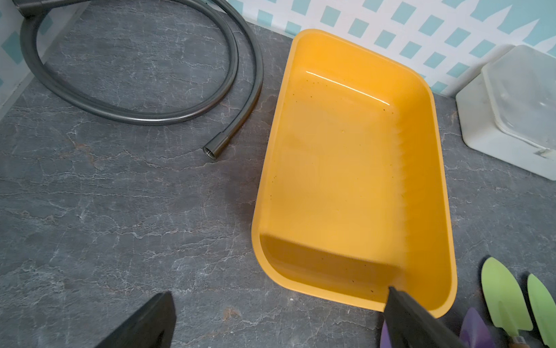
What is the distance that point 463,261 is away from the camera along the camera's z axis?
14.33 inches

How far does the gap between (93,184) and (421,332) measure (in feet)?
1.060

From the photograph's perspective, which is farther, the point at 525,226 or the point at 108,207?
the point at 525,226

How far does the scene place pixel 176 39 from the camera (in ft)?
1.206

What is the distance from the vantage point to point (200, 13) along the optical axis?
0.402 meters

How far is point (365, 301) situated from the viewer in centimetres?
22.6

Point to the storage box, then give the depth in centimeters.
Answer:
(335, 178), 34.9 centimeters

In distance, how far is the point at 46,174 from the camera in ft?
0.826

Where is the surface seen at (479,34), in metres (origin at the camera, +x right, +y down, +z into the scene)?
(0.377, -0.245, 0.433)

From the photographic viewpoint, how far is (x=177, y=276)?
0.250m

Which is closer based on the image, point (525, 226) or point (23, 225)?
point (23, 225)

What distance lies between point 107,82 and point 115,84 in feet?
0.035

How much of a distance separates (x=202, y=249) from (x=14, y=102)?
0.278 meters

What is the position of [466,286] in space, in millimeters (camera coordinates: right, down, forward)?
(290, 163, 348)

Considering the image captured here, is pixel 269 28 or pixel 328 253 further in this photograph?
pixel 269 28

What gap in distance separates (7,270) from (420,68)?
71.1 cm

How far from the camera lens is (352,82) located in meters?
0.414

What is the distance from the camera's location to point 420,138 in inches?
14.61
